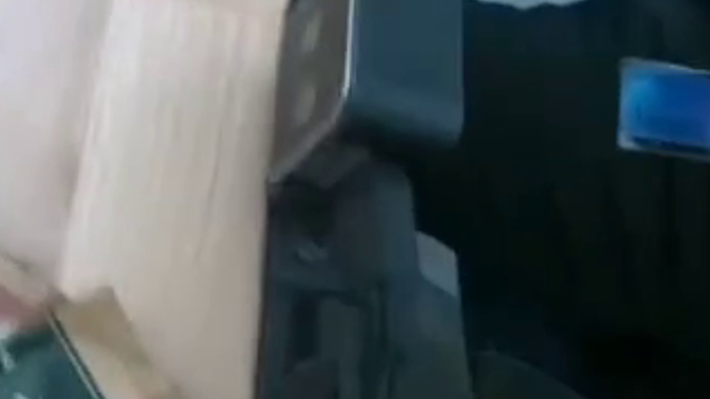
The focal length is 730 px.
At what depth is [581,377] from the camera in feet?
1.610

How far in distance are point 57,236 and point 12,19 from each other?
0.180ft

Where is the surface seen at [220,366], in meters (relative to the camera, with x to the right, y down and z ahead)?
(-0.030, 0.037, 0.158)

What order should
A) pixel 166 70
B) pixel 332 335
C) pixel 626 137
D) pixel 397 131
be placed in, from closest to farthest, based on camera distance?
pixel 397 131
pixel 332 335
pixel 166 70
pixel 626 137

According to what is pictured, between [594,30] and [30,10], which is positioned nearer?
[30,10]

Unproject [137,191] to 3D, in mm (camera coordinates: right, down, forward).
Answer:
(-50, -2, 166)

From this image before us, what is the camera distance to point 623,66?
1.774 ft

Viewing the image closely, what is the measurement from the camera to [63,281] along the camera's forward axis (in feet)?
0.499

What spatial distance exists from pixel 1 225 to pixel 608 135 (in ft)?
1.481

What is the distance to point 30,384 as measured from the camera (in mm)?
129

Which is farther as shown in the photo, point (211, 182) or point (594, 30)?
point (594, 30)

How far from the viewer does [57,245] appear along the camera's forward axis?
0.154 meters

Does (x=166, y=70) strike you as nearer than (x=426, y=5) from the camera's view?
No

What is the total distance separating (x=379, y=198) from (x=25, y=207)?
7.8 cm

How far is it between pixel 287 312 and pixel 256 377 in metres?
0.016

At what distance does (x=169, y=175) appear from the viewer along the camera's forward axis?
17.0 cm

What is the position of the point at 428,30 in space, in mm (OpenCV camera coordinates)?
(14, -33, 146)

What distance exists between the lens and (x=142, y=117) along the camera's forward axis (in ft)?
0.567

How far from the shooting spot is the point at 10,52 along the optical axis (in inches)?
6.57

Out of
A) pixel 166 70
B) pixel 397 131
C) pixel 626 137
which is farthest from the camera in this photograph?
pixel 626 137

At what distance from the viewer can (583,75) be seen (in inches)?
21.14

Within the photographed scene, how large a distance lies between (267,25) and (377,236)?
0.272 ft

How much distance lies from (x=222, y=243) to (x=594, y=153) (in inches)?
15.90
